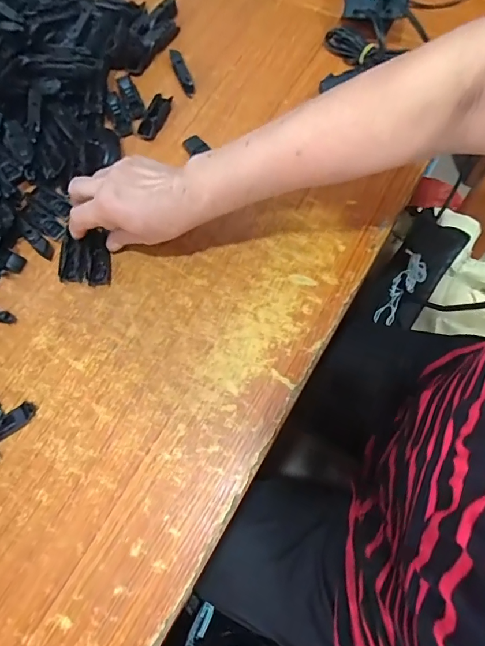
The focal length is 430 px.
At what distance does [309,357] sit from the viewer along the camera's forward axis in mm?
402

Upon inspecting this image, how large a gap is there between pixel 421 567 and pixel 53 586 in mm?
285

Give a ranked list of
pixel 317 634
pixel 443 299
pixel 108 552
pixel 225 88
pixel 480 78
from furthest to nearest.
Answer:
pixel 443 299, pixel 225 88, pixel 317 634, pixel 108 552, pixel 480 78

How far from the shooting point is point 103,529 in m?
0.361

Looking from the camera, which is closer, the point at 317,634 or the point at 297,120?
the point at 297,120

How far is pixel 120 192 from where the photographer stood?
37.4 centimetres

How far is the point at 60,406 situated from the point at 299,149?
1.012ft

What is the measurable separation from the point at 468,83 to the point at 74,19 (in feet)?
1.652

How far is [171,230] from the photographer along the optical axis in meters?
0.394

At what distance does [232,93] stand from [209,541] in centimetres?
48.8

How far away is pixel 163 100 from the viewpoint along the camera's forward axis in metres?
0.515

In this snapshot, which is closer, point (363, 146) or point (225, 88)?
point (363, 146)

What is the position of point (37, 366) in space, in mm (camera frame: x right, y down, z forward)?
(-199, 42, 417)

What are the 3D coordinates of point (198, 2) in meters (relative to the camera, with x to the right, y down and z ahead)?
(-0.061, -0.442, 0.588)

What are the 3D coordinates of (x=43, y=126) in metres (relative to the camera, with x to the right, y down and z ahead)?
(-0.221, -0.218, 0.474)

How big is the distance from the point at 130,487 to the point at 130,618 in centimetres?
9.6

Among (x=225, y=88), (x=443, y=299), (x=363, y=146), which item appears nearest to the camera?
(x=363, y=146)

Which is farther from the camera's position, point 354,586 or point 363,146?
point 354,586

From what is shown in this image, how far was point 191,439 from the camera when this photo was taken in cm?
38.4

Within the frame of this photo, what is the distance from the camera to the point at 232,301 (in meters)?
0.427

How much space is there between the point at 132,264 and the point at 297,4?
1.363ft

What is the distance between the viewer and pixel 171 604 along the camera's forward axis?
0.341 meters

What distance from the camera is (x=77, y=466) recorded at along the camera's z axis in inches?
15.05
